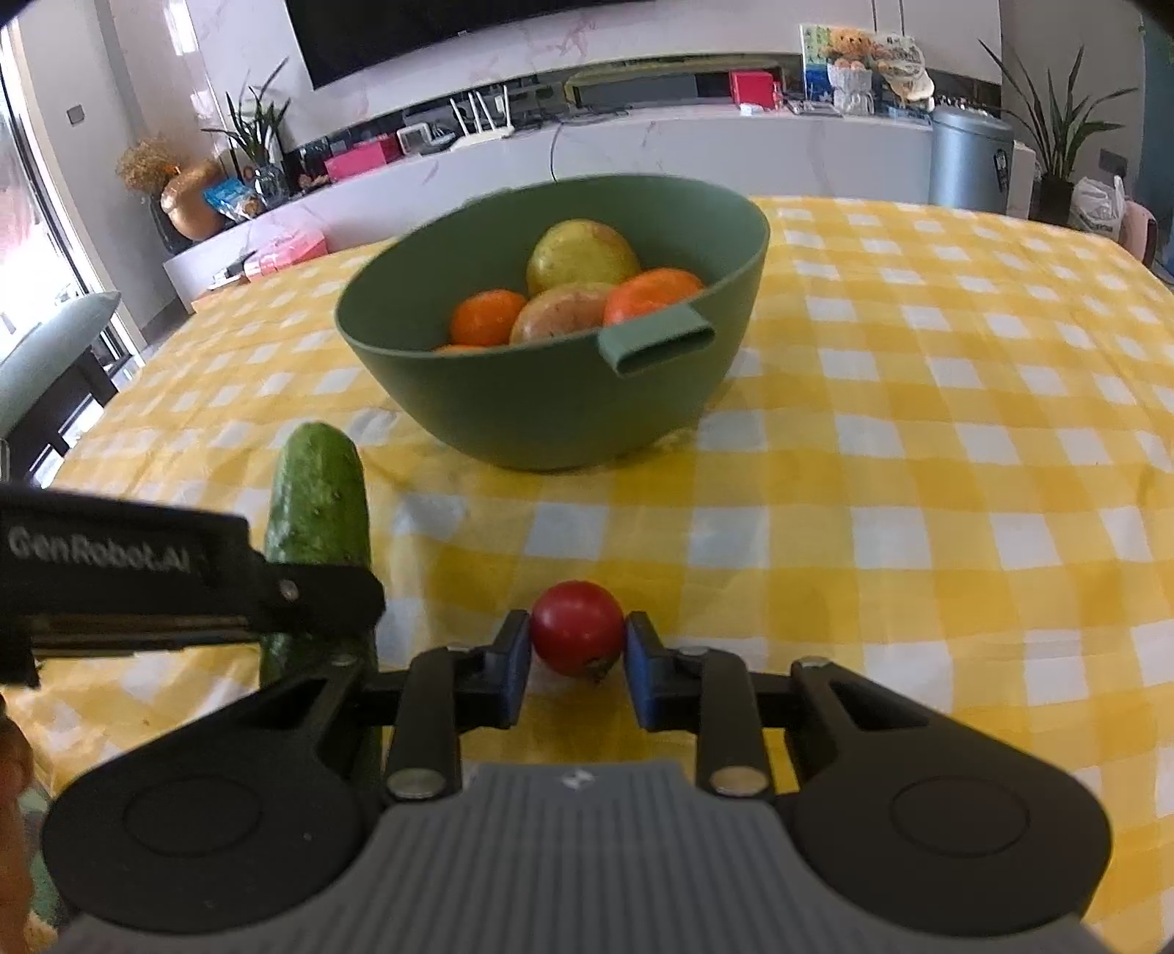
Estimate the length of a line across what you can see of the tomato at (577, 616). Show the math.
Real size ≈ 2.6 cm
Edge pixels: (577, 580), (577, 677)
Apparent size = 677 - 580 = 97 px
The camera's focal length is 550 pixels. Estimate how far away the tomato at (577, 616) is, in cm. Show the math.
Depth = focal length × real size / apparent size = 550 × 2.6 / 97 = 14.7 cm
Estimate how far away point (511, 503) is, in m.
0.231
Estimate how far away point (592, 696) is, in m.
0.167
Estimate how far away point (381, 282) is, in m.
0.257
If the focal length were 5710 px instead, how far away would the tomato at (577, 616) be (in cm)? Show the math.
Depth = focal length × real size / apparent size = 5710 × 2.6 / 97 = 153.1 cm
